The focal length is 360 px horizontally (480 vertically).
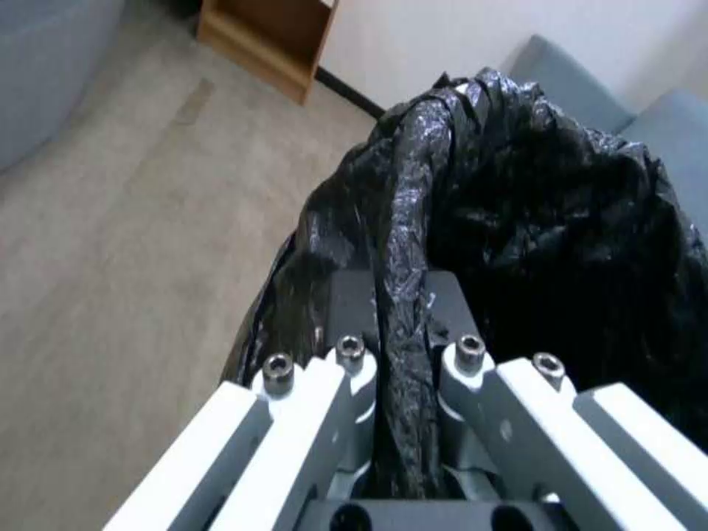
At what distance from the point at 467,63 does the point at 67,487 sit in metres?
1.710

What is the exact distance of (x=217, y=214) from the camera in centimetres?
74.7

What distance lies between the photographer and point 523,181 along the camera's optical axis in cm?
18.2

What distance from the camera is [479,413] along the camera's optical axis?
76mm

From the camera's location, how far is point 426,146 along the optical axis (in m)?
0.124

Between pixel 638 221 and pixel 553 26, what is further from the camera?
pixel 553 26

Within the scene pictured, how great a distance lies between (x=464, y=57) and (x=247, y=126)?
1.057m

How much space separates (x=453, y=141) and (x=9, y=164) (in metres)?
0.715

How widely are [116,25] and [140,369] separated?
2.327ft

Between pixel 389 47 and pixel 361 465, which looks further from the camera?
pixel 389 47

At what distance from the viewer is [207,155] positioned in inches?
33.48

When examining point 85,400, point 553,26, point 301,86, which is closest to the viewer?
point 85,400

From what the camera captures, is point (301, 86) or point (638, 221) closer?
point (638, 221)

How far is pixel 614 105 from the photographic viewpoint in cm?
156.0

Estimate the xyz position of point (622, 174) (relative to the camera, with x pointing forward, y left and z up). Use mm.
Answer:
(188, -142, 35)

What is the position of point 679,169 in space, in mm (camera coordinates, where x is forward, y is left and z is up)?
(1279, -1167, 253)

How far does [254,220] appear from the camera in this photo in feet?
2.618

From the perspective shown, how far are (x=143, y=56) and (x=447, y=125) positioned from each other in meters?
1.099

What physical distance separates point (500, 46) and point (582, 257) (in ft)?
5.383

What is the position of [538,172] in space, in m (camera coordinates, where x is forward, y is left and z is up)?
(0.182, -0.094, 0.035)

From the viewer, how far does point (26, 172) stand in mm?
574

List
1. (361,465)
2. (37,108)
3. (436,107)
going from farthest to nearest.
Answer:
(37,108)
(436,107)
(361,465)

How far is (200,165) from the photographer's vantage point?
32.15 inches
